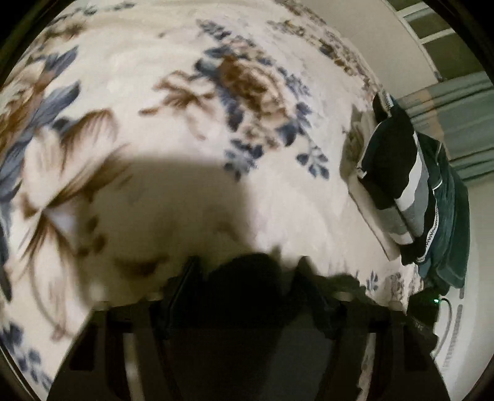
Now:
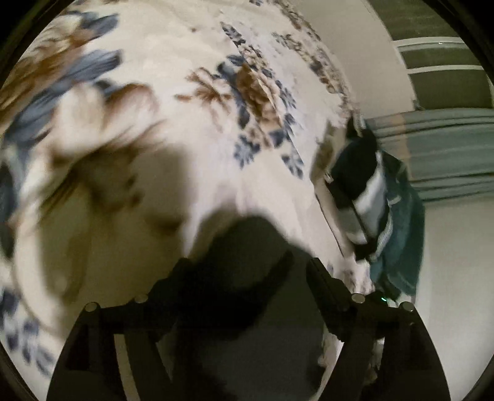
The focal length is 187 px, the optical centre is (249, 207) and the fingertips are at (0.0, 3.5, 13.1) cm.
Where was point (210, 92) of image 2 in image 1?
[185, 96]
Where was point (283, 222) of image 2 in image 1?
[307, 238]
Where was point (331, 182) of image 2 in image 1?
[364, 176]
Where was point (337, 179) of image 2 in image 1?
[371, 171]
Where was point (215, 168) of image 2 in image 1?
[198, 187]
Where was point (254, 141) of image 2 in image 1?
[253, 143]
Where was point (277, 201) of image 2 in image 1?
[295, 213]
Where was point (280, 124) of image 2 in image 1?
[288, 116]
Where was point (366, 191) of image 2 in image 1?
[406, 182]
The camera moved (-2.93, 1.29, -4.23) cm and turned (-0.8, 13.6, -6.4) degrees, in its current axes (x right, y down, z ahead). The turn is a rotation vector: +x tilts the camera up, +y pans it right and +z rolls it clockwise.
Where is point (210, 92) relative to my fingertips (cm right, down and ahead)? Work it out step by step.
Same point in image 1: (185, 96)
Lens distortion: noticeable, but triangulation still works here
Corrected for the turn = (185, 96) rotated by (0.8, -13.6, 6.4) degrees = (145, 70)
Disparity in x = 145 - 210 = -65 px
Pixels from centre = 145 - 249 = -104 px
Depth = (focal length * move right - pixels from centre * move ahead) / disparity = (187 * (-2.93) - (-104) * (-4.23)) / (-65) = (-547.91 - 439.92) / (-65) = -987.83 / (-65) = 15.2 cm
Right of the camera ~ -3.7 cm
Down from the camera ~ -11.1 cm
From the fingertips = (right, down, depth) - fingertips = (-3.7, -11.1, 15.2) - (0.0, 3.5, 13.1) = (-3.7, -14.6, 2.1) cm
Would the fingertips close on that exact spot? no
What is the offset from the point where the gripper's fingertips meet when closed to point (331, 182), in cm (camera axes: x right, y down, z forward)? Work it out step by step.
Same point in image 1: (364, 176)
Lens distortion: too large to triangulate
Estimated depth ~ 26.9 cm
Right of the camera ~ 12.7 cm
Down from the camera ~ -3.9 cm
From the fingertips = (right, down, depth) - fingertips = (12.7, -3.9, 26.9) - (0.0, 3.5, 13.1) = (12.7, -7.4, 13.8) cm
Would the fingertips close on that exact spot? no
